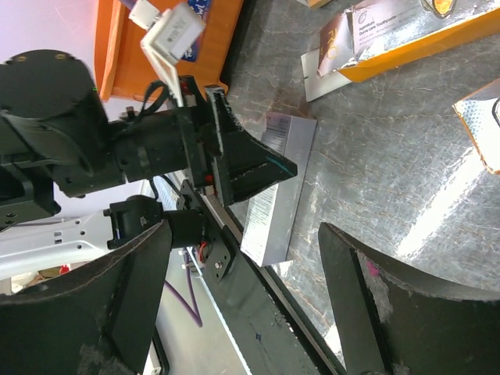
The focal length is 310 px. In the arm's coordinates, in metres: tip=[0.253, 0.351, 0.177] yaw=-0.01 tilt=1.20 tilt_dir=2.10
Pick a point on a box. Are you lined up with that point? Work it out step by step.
Box: pixel (478, 109)
Going straight down, the gripper lands at: (406, 220)
Gap right in the picture ~ 0.064 m
Gap up in the picture ~ 0.067 m
Picture right, in the arm's axes = (cos(yaw), sin(yaw)) = (cos(-0.01), sin(-0.01)) = (1.000, -0.010)
Picture up, in the arm's axes = (-sin(yaw), cos(yaw)) = (0.010, 1.000)
Move = gap right * picture right + gap up * picture up = 0.064 * (1.000, -0.010) + 0.067 * (0.010, 1.000) = (0.065, 0.066) m
Goal = tip + move = (0.253, 0.351) + (0.065, 0.066) = (0.318, 0.417) m
Distance to move = sqrt(0.065**2 + 0.066**2) = 0.093 m
Lined up (within 0.02 m)? 0.093 >= 0.02, so no
